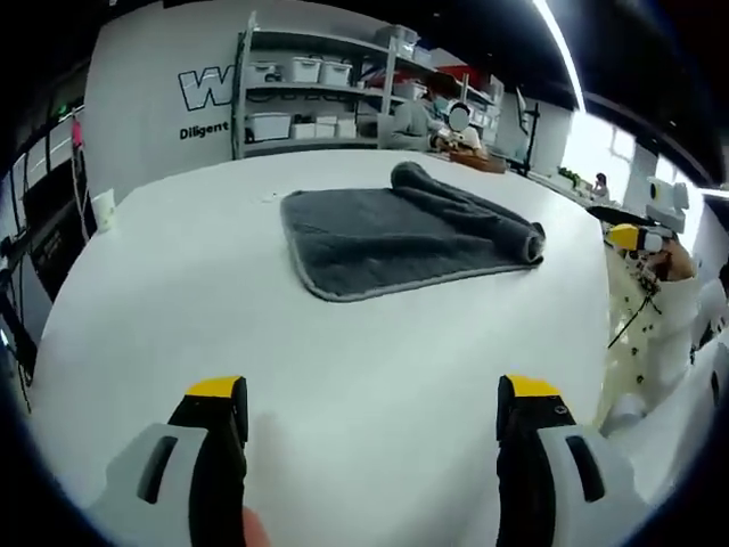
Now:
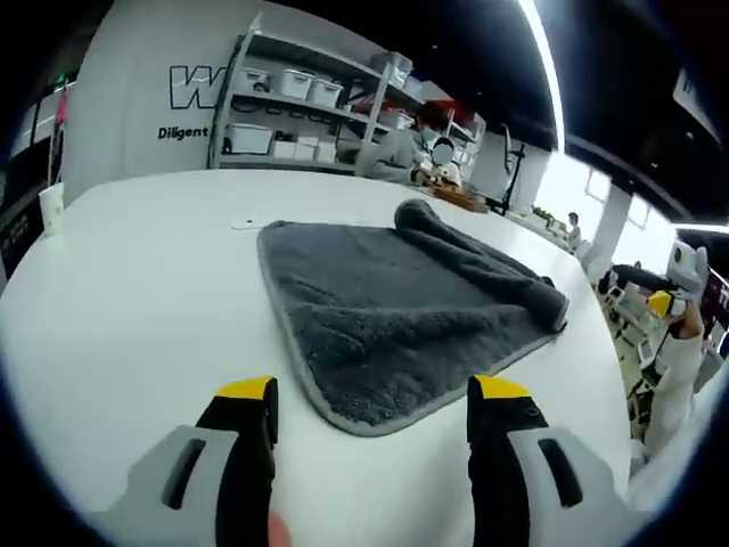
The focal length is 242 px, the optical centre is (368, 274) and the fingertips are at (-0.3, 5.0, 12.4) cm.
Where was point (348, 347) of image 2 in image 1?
[335, 256]
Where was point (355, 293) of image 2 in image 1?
[349, 230]
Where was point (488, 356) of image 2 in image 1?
[440, 268]
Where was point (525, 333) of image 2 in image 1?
[487, 259]
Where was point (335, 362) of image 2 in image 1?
[325, 264]
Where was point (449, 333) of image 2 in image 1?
[409, 251]
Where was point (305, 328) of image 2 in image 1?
[308, 247]
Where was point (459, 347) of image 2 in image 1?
[415, 260]
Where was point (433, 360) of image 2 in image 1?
[393, 267]
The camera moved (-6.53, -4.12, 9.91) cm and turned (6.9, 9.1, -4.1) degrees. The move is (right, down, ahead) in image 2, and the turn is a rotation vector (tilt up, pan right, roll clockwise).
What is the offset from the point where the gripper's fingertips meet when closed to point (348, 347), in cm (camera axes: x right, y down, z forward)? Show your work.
Match in image 1: (335, 256)
Lens distortion: small
Without the rotation = (335, 256) rotated by (-6.9, -9.1, 4.1) degrees = (295, 281)
Disparity in y = 281 − 347 = -66 px
Pixels from centre = 281 − 274 = 7 px
Depth = (focal length × move down − pixels from centre × move ahead) ÷ disparity = (242 × (-4.12) − 7 × 9.91) ÷ (-66) = (-997.04 − 69.37) ÷ (-66) = -1066.41 ÷ (-66) = 16.2 cm
Right of the camera ≈ -1.4 cm
Down from the camera ≈ 5.1 cm
Offset = (right, down, depth) − fingertips = (-1.4, 5.1, 16.2) − (-0.3, 5.0, 12.4) = (-1.1, 0.1, 3.8) cm
Between the fingers? no
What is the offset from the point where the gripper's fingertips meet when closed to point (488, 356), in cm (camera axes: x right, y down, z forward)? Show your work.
Match in image 1: (440, 268)
Lens distortion: too large to triangulate
Depth by eye ≈ 18.7 cm
Right of the camera ≈ 10.6 cm
Down from the camera ≈ 7.3 cm
Offset = (right, down, depth) − fingertips = (10.6, 7.3, 18.7) − (-0.3, 5.0, 12.4) = (10.9, 2.3, 6.3) cm
Between the fingers? no
